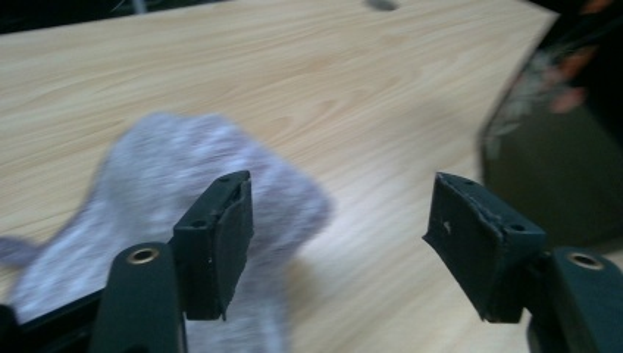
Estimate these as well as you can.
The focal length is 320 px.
Q: Which has more distance from the camera: the surface at <607, 200> or the surface at <447, 121>?
A: the surface at <447, 121>
Q: Which has more distance from the camera: the surface at <404, 30> or the surface at <16, 40>?
A: the surface at <404, 30>
Q: Which has more distance from the camera: the surface at <532, 147> or the surface at <212, 315>?
A: the surface at <532, 147>
